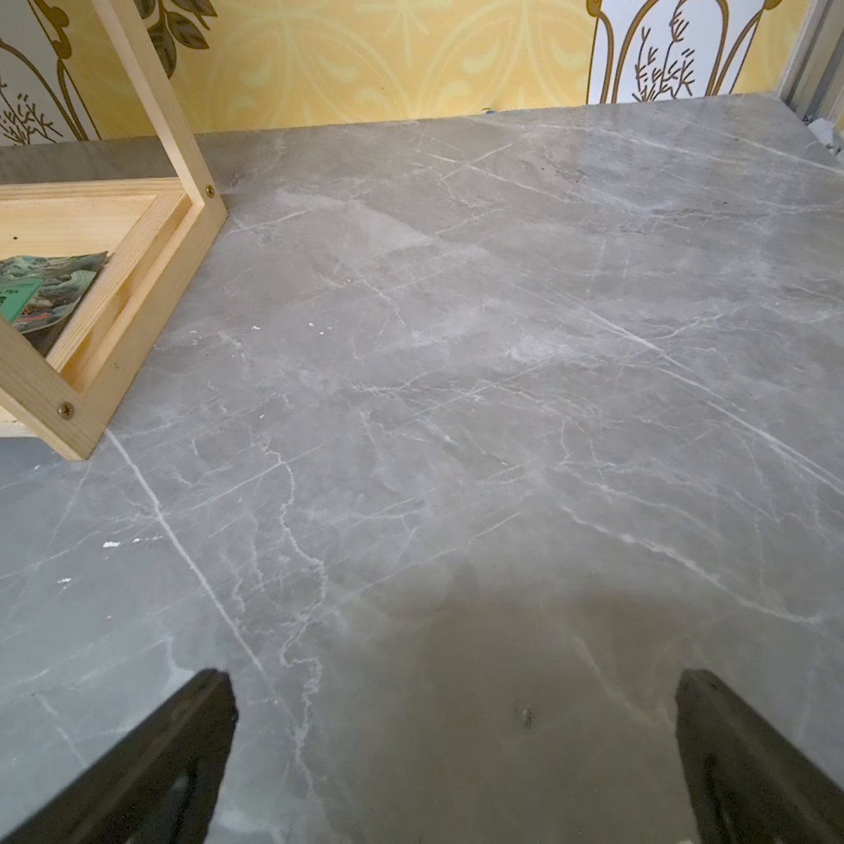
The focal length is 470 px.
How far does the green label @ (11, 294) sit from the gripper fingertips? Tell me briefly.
The separation between the fingertips and the green label @ (11, 294) measures 0.277 m.
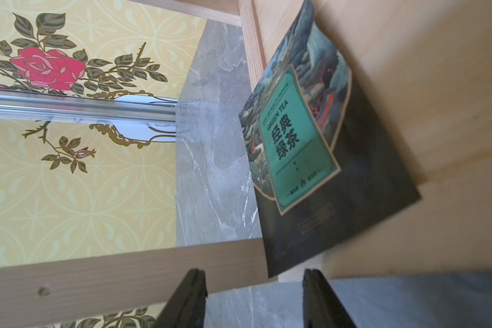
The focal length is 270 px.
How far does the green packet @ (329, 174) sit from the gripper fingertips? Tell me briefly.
The separation between the fingertips and the green packet @ (329, 174) measures 0.046 m.
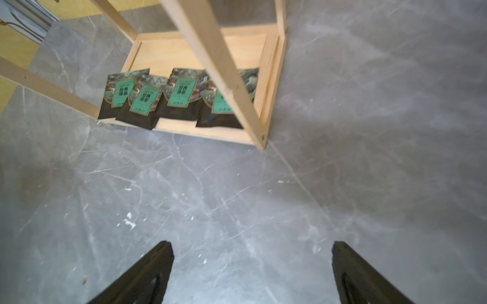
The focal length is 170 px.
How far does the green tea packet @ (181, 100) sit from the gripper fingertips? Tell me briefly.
The separation between the fingertips and the green tea packet @ (181, 100) measures 0.237 m.
